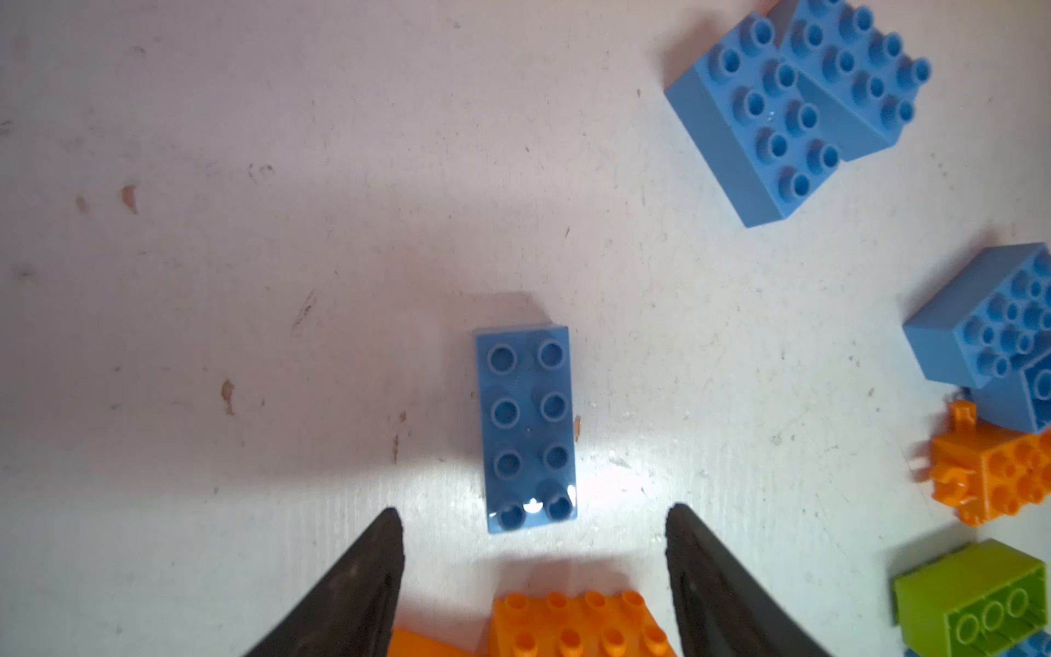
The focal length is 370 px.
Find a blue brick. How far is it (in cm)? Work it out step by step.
Pixel: (750, 121)
Opposite edges: (712, 48), (804, 200)
Span in the image = sqrt((804 - 712)^2 + (200 - 48)^2) = 178 px
Actual span ≈ 6.1 cm
Depth = focal length * actual span / span in the image = 370 * 6.1 / 178 = 12.7 cm
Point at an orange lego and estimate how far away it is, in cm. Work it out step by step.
Pixel: (556, 626)
Opposite edges: (491, 624), (656, 624)
Span in the image = 656 - 491 = 165 px
Actual span ≈ 6.3 cm
Depth = focal length * actual span / span in the image = 370 * 6.3 / 165 = 14.1 cm
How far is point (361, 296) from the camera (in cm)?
12.8
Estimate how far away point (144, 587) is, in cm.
12.0
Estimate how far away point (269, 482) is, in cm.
12.6
